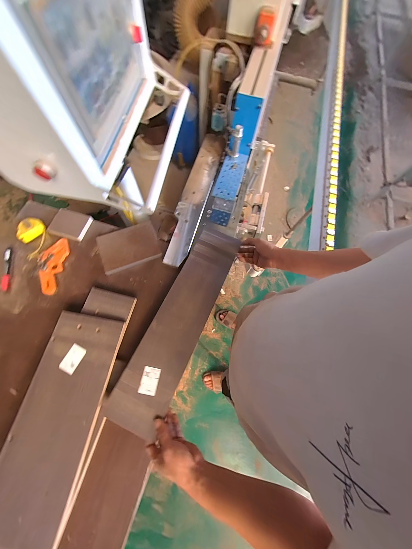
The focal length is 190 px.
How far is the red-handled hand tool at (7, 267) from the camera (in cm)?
60.5
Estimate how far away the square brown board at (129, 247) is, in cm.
64.1
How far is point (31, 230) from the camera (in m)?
0.633
